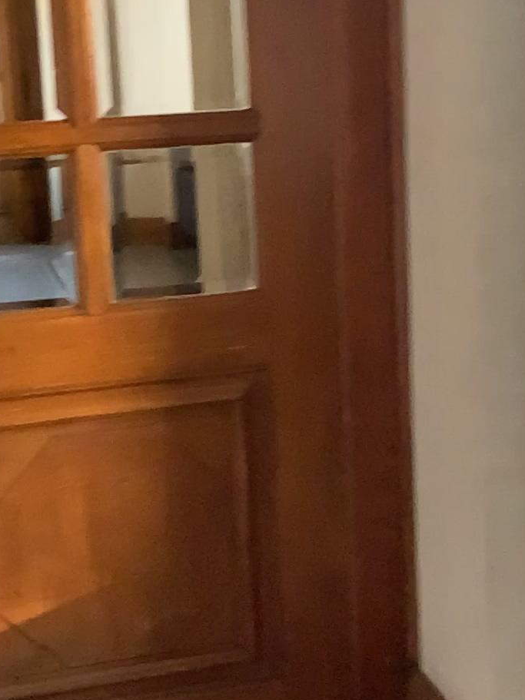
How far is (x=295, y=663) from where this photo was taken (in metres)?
2.75

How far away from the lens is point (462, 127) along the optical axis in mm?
2217

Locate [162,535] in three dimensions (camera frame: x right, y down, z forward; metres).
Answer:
(-0.21, 0.39, 2.60)

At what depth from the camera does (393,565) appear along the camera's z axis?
2.73m

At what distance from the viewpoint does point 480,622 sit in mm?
2430

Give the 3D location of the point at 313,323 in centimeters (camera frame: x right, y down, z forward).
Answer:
(10, -6, 256)

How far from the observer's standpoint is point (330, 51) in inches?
95.4

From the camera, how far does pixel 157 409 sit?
8.30ft

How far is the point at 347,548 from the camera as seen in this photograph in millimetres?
2701

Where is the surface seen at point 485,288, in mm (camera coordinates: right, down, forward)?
(403, -112, 2225)

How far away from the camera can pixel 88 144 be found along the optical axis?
2315 millimetres

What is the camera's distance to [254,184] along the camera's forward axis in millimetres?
2464
